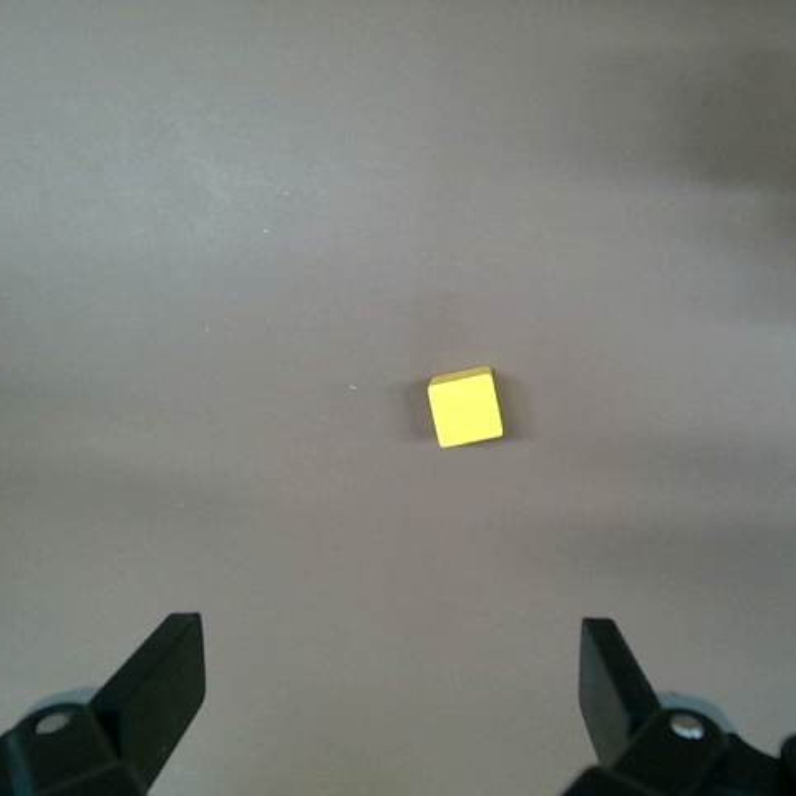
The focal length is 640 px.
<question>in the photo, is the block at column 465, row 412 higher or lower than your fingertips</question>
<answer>Higher</answer>
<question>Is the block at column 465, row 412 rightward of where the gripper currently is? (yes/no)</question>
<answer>Yes</answer>
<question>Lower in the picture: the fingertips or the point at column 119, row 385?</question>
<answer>The fingertips</answer>
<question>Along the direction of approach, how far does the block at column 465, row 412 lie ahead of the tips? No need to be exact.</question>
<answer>32 cm</answer>
